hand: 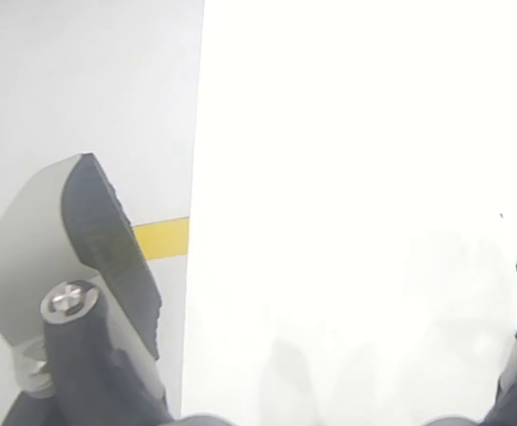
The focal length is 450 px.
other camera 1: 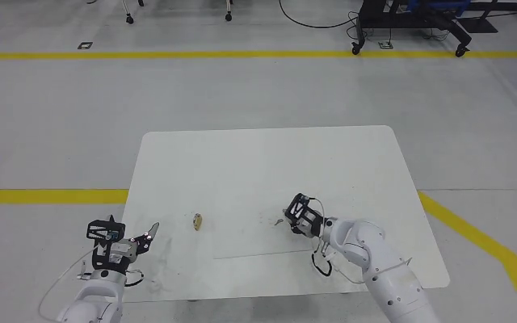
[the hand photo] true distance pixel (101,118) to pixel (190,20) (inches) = 19.5
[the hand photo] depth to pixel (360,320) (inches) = 9.0
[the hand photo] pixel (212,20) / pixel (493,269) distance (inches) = 12.2
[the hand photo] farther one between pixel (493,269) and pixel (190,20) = pixel (190,20)
